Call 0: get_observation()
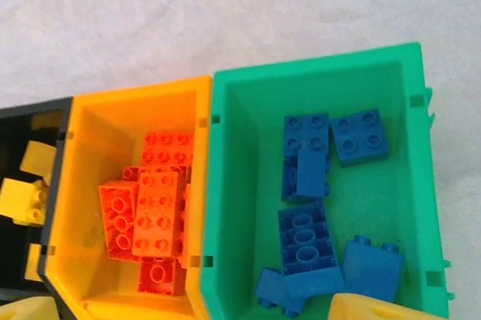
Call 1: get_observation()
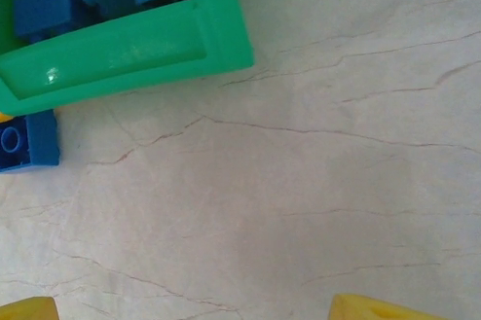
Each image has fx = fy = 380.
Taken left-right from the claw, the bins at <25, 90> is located 2.8 inches to the left.
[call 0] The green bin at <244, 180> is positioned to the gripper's right.
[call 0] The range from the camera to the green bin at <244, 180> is 10.7 inches.
